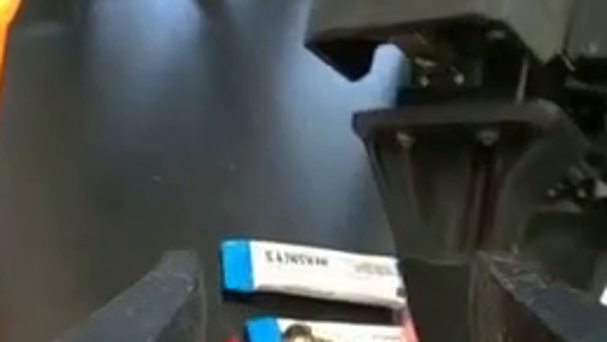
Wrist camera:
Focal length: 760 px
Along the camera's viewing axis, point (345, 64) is 207 millimeters out.
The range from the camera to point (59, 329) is 307 millimeters.
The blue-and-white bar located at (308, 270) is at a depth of 363 millimeters.
